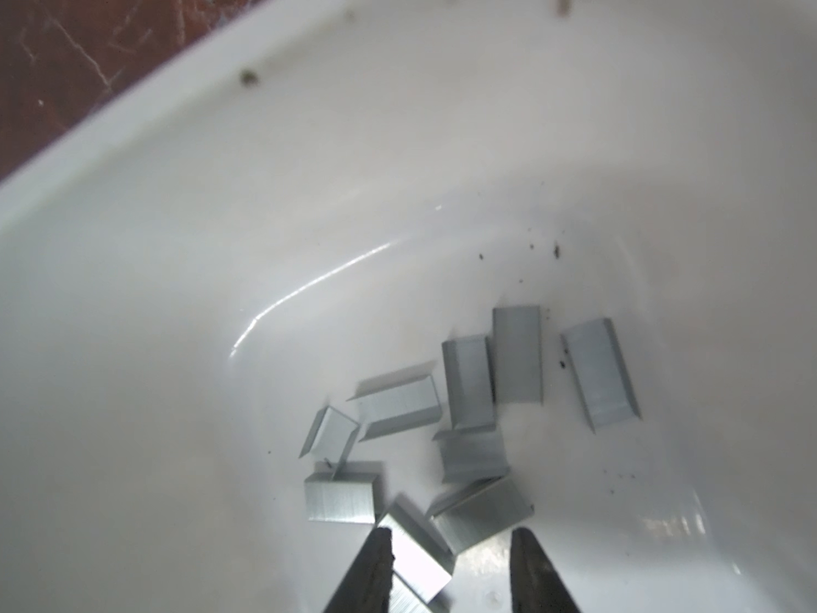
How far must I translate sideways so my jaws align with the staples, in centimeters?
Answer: Right: 0.7 centimetres.
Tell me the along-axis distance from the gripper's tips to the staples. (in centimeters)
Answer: Approximately 2.8 centimetres.
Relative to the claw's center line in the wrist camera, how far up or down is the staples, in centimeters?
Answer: Up: 2.7 centimetres.
